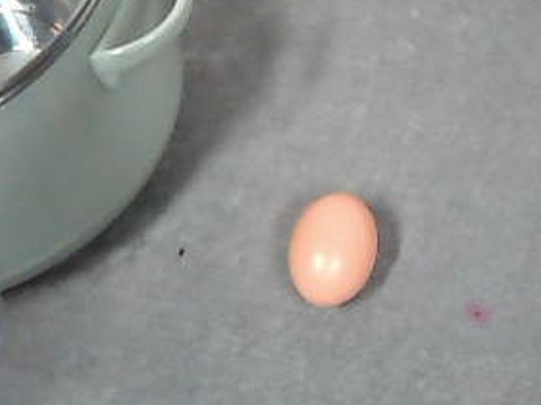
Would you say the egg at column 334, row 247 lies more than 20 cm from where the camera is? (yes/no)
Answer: yes
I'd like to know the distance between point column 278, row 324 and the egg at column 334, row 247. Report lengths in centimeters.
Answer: 5 cm
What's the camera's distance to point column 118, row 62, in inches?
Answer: 15 in
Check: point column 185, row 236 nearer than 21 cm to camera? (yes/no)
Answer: no
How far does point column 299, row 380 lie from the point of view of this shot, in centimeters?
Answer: 42 cm
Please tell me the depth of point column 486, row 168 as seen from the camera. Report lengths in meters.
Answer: 0.46 m
